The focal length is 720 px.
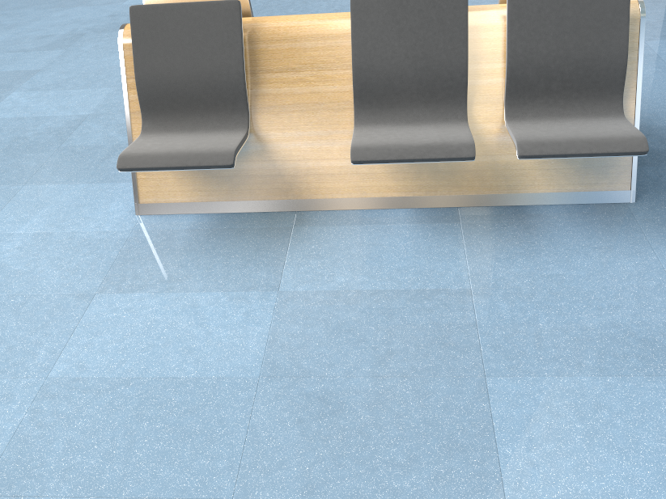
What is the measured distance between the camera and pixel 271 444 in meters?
2.12

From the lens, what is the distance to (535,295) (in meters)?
2.66

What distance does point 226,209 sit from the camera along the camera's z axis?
335cm

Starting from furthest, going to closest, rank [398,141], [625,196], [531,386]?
[625,196] → [398,141] → [531,386]

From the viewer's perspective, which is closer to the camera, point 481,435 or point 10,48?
point 481,435

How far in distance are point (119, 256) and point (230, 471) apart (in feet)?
4.45

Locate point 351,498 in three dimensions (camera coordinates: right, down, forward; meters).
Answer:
(0.05, 0.68, 1.94)

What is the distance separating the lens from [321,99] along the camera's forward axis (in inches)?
126

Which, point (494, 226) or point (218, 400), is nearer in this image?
point (218, 400)

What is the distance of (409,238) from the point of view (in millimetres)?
3052

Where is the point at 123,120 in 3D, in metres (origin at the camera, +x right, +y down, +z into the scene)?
(-1.30, -0.80, 4.46)

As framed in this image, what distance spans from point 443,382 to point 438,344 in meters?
0.19

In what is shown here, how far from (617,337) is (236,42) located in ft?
6.39

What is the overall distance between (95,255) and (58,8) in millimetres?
5050

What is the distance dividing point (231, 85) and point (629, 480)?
2.21 metres

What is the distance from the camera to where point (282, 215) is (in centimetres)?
330

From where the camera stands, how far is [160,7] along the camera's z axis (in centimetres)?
312

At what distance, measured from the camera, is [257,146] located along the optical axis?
3.28 m

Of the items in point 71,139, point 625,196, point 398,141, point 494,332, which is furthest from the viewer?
point 71,139

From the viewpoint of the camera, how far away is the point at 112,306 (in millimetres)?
2777

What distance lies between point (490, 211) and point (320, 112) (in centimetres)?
88

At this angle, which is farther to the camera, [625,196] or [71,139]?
[71,139]

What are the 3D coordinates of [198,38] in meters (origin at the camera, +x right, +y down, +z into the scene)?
(-0.58, -0.92, 3.13)
